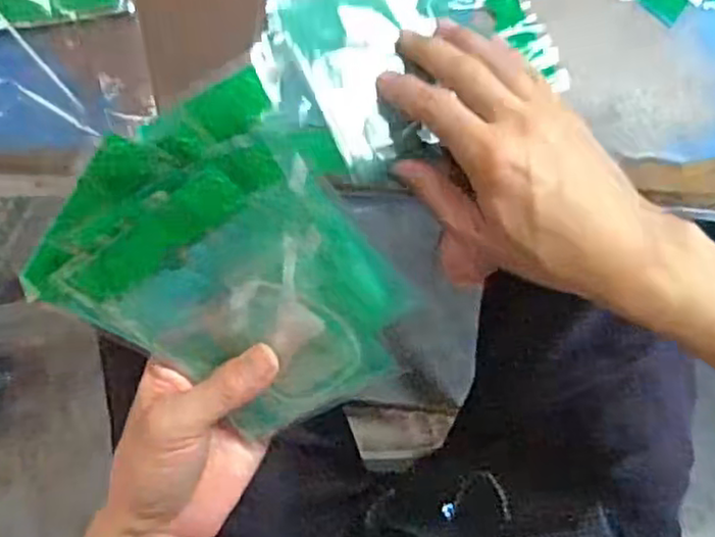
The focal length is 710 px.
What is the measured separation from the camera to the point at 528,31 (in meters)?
0.40

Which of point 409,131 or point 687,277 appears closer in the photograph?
point 687,277

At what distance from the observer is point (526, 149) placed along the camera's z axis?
0.34m

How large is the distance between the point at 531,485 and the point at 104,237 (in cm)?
33.2

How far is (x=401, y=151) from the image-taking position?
0.39 m

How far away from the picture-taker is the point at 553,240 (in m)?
0.34

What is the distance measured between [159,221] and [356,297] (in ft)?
0.32

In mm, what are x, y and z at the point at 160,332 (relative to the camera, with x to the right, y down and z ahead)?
(-99, 32, 359)

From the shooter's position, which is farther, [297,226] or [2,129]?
[2,129]

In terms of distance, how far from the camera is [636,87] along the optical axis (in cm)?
40.6

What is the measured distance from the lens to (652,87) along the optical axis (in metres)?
0.41

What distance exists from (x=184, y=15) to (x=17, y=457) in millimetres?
895

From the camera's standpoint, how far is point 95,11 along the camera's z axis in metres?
0.39

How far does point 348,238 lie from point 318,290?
2.9 centimetres

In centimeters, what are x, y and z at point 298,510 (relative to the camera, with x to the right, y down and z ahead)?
(-4.2, 17.3, 50.5)

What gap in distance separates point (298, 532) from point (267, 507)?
0.03m

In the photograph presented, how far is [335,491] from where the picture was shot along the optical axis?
1.666 ft

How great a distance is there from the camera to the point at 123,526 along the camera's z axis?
14.06 inches

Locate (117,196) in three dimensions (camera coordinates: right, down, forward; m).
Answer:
(-0.105, -0.031, 0.313)

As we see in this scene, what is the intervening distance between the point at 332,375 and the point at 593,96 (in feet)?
0.72

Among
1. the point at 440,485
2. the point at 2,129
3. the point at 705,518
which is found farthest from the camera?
the point at 705,518

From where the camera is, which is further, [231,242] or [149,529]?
[149,529]

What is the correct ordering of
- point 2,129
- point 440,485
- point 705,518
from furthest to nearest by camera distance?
point 705,518, point 440,485, point 2,129
